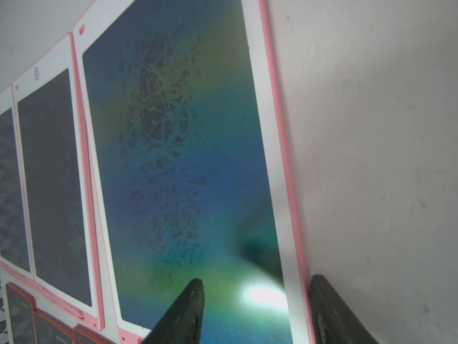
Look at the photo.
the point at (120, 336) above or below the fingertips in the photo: below
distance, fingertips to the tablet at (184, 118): 9.5 cm
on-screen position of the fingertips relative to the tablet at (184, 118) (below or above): below
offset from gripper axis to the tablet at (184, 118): 3.5 cm to the left; 6.4 cm up
